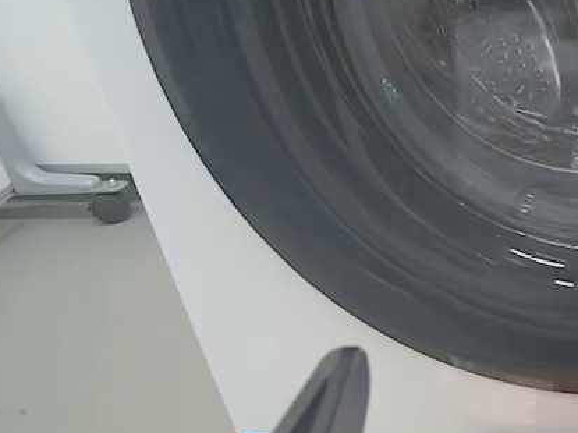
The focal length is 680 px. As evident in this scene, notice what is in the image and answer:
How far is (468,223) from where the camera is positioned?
388 mm

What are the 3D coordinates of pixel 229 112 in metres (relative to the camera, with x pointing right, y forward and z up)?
(-0.028, 0.388, 0.053)

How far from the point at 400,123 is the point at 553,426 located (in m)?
0.24

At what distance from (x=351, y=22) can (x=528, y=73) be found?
0.345 feet

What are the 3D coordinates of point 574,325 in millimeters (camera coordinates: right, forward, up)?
(160, 363, -61)

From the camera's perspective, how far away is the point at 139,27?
1.281 feet

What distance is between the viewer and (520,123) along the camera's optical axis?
0.40 m

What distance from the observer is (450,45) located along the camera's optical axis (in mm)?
401

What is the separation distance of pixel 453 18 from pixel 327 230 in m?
0.14

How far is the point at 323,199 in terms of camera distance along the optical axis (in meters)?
0.40

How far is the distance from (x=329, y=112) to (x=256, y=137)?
0.04m

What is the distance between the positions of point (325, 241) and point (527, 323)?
12.6 cm

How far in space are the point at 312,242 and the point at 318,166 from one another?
44 mm

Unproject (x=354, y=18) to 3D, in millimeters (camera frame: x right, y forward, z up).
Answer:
(37, 388, 107)

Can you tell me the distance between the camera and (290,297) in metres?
0.47

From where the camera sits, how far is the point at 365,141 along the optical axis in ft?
1.29

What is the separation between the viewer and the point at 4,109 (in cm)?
117.9

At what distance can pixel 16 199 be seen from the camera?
1.28m
